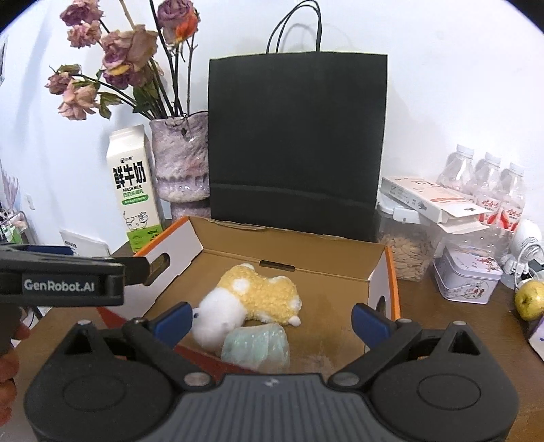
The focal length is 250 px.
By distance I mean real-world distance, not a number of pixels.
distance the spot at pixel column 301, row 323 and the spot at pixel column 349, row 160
21.6 cm

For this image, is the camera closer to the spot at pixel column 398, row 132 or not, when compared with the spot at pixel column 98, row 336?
no

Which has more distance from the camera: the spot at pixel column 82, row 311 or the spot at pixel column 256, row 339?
the spot at pixel column 82, row 311

